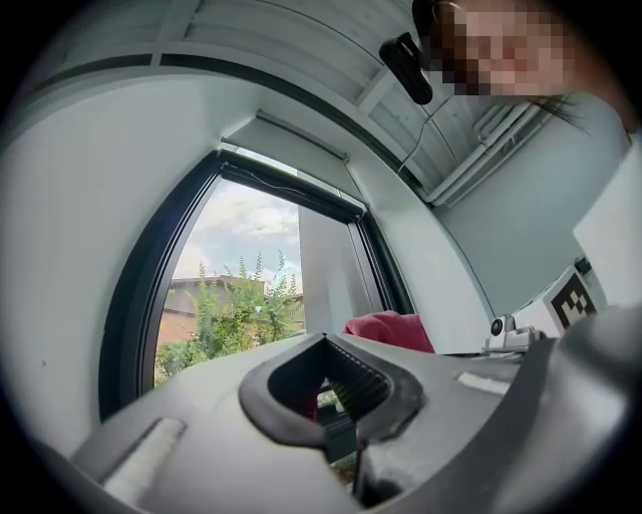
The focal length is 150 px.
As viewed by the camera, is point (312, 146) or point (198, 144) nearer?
point (198, 144)

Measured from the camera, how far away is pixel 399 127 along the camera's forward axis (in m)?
1.123

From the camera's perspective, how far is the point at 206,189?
36.8 centimetres

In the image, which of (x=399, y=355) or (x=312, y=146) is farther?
(x=312, y=146)

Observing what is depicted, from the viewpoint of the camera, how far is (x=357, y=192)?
31.26 inches

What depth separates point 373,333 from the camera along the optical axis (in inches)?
4.13

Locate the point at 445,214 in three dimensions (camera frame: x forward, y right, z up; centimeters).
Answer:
(164.9, 165.3, 57.3)

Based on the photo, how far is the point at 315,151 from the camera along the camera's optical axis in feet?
2.847

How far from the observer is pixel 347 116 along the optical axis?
3.063 feet

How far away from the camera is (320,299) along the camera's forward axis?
104.1 centimetres

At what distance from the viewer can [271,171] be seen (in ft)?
1.691

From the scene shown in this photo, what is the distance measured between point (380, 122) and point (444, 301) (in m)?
1.570

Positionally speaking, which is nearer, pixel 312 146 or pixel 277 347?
pixel 277 347

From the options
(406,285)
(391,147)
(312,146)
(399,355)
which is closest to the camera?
(399,355)

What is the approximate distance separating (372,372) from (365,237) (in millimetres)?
662

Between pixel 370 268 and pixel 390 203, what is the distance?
1.132ft

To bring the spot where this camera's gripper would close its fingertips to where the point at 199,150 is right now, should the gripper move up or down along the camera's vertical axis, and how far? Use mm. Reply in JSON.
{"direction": "up", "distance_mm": 346}

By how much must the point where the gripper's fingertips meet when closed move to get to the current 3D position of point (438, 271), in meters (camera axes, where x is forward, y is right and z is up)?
(0.333, 0.393, 0.004)

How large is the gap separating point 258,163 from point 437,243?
2.354 ft

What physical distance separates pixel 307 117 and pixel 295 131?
13.0cm

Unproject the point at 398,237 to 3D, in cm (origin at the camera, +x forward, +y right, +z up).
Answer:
(61.3, 33.3, 8.6)

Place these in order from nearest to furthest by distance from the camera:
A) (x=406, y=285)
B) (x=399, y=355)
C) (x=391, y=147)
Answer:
(x=399, y=355) → (x=406, y=285) → (x=391, y=147)

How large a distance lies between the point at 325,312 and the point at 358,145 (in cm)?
126.7

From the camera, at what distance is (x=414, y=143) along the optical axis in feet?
4.059

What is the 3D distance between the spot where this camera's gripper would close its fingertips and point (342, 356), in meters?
0.029

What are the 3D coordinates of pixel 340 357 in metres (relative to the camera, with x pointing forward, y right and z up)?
(0.084, 0.012, -0.063)

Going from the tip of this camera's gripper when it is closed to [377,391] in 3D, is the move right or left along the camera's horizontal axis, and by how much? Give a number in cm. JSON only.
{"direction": "right", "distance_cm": 1.9}
